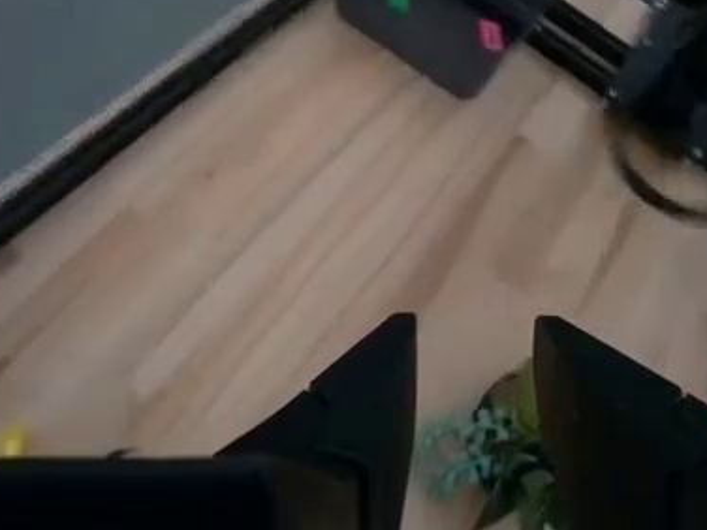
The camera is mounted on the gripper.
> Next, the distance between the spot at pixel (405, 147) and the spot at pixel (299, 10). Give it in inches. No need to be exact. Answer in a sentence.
The spot at pixel (299, 10) lies at a distance from the spot at pixel (405, 147) of about 7 in.
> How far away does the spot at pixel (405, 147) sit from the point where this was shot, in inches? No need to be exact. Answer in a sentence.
From the viewpoint of this photo, the spot at pixel (405, 147) is 23 in away.
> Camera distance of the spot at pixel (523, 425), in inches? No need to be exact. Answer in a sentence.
Relative to the camera, the spot at pixel (523, 425) sits at a depth of 16 in.
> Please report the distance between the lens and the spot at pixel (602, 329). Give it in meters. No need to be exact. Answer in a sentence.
Relative to the camera, the spot at pixel (602, 329) sits at a depth of 0.53 m.
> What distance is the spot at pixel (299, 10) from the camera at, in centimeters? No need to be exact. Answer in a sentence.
In camera coordinates, the spot at pixel (299, 10) has a depth of 62 cm.
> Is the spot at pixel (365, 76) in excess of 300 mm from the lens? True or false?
True
